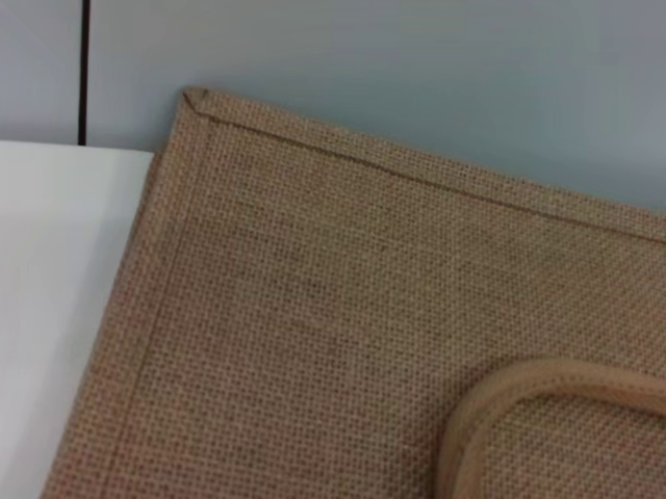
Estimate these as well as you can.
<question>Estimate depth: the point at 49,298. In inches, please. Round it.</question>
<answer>It's about 9 inches away.</answer>
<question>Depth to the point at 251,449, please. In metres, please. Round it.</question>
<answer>0.21 metres.</answer>
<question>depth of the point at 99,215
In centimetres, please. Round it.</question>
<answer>It's roughly 26 centimetres from the lens.</answer>
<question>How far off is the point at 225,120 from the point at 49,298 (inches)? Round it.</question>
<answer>roughly 4 inches</answer>
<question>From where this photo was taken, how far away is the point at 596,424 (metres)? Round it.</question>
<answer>0.25 metres.</answer>
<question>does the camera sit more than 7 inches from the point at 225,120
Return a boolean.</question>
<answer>True</answer>
